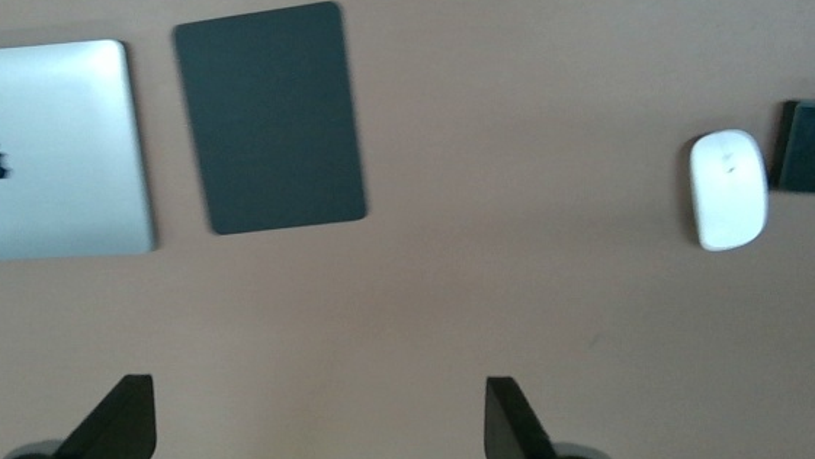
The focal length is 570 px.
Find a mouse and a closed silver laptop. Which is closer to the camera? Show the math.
Mouse: at (728, 189), depth: about 50.4 cm
Closed silver laptop: at (18, 150), depth: about 55.8 cm
Depths: 50.4 < 55.8
Closer: mouse
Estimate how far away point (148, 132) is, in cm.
55.4
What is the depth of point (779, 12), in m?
0.492
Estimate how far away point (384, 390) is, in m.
0.603
